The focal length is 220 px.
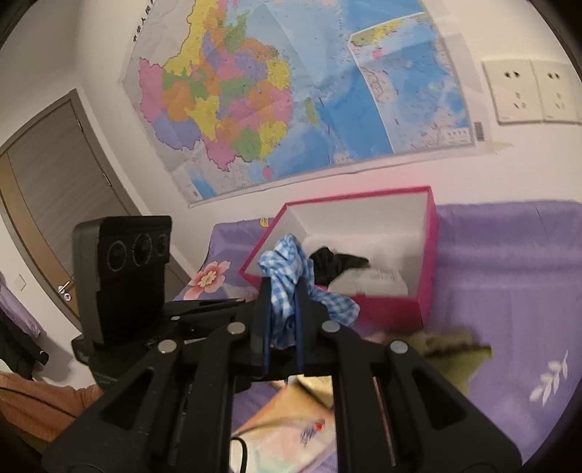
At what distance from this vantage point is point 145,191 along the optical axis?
1154 mm

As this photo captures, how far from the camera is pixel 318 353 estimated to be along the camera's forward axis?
0.222 feet

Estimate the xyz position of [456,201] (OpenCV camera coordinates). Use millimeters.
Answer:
(275, -43, 275)

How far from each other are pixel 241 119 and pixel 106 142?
1.372 meters

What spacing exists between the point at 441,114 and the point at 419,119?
35mm

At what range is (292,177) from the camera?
45.4 cm

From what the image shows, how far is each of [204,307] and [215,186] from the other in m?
0.538

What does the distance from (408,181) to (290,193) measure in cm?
25.5

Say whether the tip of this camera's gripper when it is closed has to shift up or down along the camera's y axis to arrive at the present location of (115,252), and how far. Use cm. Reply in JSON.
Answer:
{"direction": "up", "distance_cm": 2.3}

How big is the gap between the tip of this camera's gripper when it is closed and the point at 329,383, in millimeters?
161

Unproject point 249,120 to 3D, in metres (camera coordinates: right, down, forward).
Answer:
(-0.066, -0.217, 0.413)

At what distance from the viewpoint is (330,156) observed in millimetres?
370

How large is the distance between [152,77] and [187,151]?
0.276 meters

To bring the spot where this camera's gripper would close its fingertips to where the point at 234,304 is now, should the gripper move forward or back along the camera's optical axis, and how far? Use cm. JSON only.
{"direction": "forward", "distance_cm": 3.6}

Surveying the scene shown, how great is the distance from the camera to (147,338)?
4.15 inches

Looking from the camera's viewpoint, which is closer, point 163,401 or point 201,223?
point 163,401

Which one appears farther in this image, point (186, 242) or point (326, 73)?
point (186, 242)

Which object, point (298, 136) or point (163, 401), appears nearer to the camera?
point (163, 401)

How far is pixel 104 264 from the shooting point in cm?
8.9

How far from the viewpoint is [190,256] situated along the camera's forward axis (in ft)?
4.645

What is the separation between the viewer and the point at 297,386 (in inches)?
8.13

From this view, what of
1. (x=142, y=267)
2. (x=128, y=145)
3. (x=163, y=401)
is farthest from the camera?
(x=128, y=145)

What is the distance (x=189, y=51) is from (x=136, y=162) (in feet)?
2.699

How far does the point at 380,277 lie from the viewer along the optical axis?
8.62 inches

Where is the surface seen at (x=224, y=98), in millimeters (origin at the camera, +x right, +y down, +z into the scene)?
(-122, -273, 405)

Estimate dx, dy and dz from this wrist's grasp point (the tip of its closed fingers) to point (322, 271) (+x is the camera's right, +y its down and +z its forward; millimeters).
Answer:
(62, 31, 213)

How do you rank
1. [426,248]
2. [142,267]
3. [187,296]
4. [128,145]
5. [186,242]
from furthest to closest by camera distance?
[186,242] → [128,145] → [187,296] → [426,248] → [142,267]
